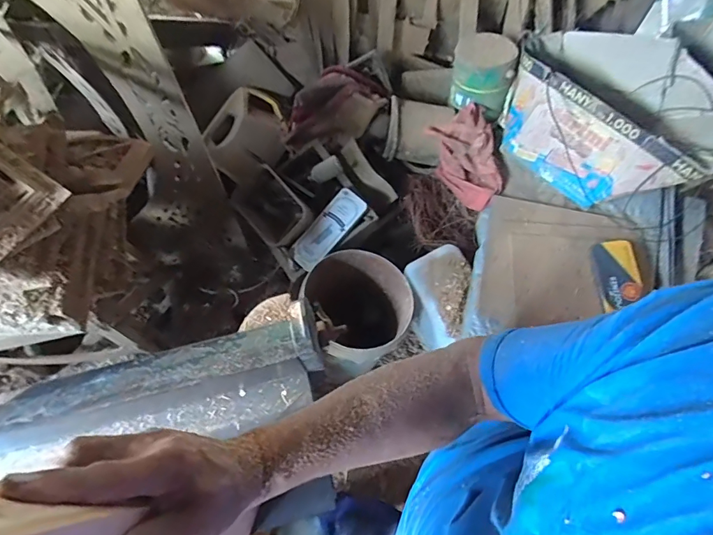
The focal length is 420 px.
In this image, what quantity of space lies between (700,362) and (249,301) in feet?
4.514

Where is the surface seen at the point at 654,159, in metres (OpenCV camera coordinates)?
(0.709, -0.257, 1.001)

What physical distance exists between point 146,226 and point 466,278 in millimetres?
993

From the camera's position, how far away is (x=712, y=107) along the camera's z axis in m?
1.045

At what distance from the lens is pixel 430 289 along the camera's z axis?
3.784ft

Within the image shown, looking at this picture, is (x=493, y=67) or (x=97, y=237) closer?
(x=97, y=237)

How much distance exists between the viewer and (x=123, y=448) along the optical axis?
10.79 inches

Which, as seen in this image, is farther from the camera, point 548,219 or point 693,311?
point 548,219

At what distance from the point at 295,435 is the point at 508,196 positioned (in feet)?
3.348

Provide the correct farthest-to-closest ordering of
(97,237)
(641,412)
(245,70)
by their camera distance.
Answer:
1. (245,70)
2. (97,237)
3. (641,412)

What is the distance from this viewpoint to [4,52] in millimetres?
758

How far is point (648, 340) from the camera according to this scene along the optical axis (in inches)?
9.53

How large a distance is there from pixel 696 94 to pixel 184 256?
1.565m

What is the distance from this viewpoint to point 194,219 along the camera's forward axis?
1333 mm

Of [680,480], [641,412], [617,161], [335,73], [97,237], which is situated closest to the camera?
[680,480]

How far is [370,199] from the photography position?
135.5 centimetres

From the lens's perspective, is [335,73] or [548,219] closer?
[548,219]

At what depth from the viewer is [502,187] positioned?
118.6 cm

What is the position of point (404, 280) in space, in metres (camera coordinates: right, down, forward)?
(0.135, 0.038, 1.197)

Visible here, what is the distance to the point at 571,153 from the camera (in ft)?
3.636

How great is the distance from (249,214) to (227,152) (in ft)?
0.716

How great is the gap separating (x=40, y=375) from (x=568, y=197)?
4.917ft

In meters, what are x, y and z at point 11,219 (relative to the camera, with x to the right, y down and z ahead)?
(-0.502, -0.069, 0.618)
